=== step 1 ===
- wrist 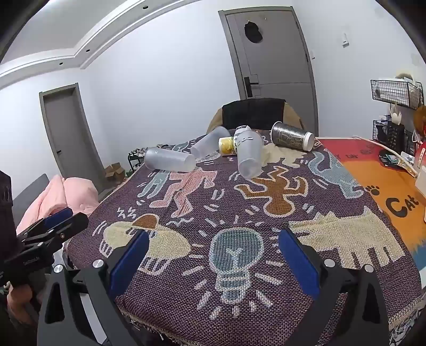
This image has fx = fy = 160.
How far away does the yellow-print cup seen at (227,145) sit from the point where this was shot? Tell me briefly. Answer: Depth: 51.5 centimeters.
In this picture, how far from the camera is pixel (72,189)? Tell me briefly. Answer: That's 119.4 centimeters.
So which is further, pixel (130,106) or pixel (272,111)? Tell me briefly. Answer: Pixel (130,106), I'd say.
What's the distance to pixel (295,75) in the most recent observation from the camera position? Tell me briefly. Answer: Pixel (295,75) in the most recent observation sits about 133.8 centimeters away.
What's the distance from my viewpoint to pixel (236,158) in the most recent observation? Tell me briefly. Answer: It's 51.9 centimeters away.
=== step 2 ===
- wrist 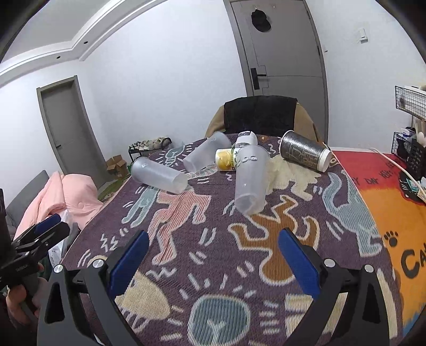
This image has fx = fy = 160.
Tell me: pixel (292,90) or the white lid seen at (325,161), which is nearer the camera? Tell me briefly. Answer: The white lid seen at (325,161) is the nearer one.
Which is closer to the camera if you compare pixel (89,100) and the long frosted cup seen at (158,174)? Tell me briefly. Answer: The long frosted cup seen at (158,174) sits closer.
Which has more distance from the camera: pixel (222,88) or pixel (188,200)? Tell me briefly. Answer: My answer is pixel (222,88).
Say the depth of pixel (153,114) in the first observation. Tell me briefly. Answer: The camera is 194.7 centimeters from pixel (153,114) in the first observation.
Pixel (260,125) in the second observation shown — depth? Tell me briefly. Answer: I'd estimate 61.3 centimeters.
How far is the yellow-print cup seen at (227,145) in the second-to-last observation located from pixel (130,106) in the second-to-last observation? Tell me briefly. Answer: Roughly 210.9 centimeters.
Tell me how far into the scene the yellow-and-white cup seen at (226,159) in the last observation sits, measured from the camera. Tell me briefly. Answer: Close to 42.6 centimeters.
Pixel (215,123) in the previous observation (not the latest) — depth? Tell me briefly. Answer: Roughly 79.6 centimeters from the viewpoint.
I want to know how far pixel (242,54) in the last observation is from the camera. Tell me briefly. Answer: Around 124.9 centimeters.
